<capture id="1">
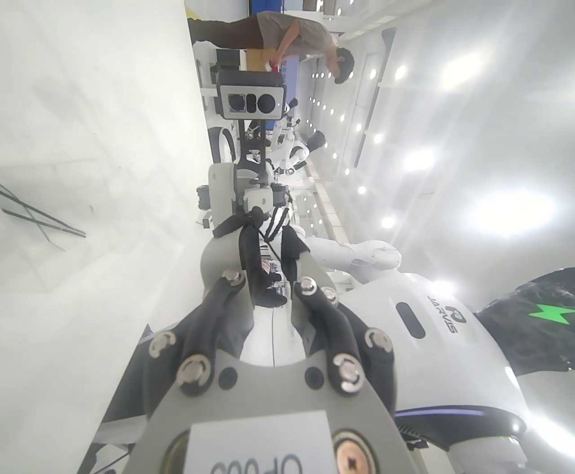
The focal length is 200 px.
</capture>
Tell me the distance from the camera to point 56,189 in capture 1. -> 20.0 cm
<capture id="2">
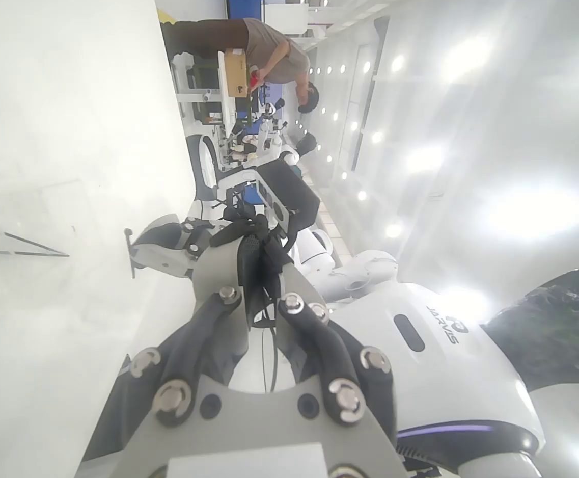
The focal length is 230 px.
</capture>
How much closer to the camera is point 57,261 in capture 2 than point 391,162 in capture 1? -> 461.6 cm
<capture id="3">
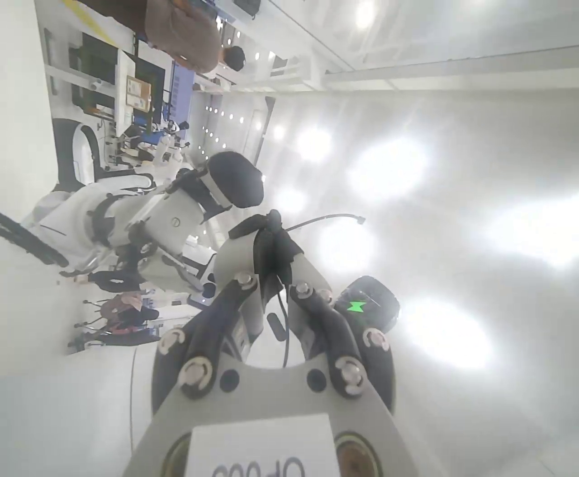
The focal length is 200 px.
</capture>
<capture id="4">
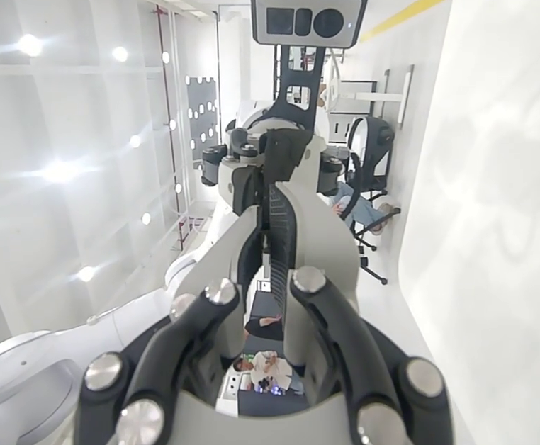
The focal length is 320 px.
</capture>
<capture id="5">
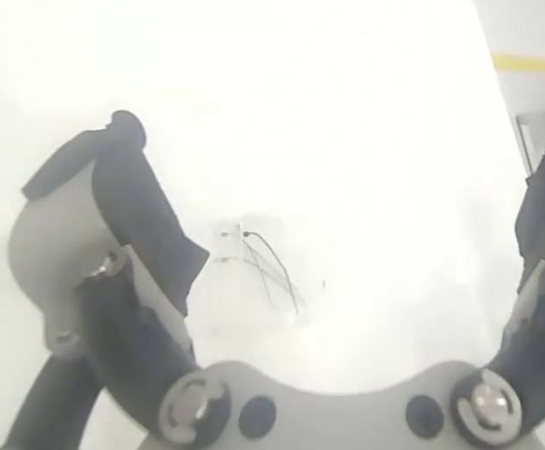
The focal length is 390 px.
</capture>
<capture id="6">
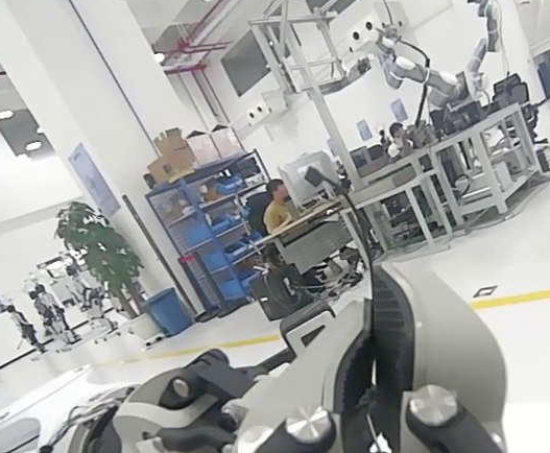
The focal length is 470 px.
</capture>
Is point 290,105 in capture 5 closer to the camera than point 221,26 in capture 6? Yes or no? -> yes
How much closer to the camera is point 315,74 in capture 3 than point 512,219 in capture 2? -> 78.4 cm
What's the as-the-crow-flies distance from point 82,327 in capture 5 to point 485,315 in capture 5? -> 58.9 cm
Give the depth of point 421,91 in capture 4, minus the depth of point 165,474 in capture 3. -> 219.6 cm
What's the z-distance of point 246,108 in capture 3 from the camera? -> 587.5 cm
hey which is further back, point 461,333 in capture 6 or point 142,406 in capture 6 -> point 142,406 in capture 6
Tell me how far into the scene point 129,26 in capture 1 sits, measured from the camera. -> 30.0 cm
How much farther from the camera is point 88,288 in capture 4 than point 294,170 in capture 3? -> 73.6 cm
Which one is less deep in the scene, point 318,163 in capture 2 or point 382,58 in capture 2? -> point 382,58 in capture 2
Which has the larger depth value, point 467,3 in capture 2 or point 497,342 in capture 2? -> point 467,3 in capture 2
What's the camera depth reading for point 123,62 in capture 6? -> 548.5 cm
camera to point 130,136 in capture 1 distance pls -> 30.5 cm
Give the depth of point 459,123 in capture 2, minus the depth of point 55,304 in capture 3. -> 191.9 cm
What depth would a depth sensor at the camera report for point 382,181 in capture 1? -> 506.5 cm
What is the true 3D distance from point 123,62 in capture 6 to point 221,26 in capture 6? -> 238.5 cm
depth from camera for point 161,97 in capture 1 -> 38.8 cm
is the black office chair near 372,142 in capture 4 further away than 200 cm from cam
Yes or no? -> yes
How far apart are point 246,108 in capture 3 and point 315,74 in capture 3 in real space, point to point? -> 363.1 cm
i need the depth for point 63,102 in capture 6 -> 509.0 cm
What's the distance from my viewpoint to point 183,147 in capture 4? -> 676.4 cm
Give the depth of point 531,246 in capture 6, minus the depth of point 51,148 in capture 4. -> -140.0 cm
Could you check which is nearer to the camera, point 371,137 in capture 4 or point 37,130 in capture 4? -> point 371,137 in capture 4
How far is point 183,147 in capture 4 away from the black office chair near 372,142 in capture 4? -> 494.8 cm
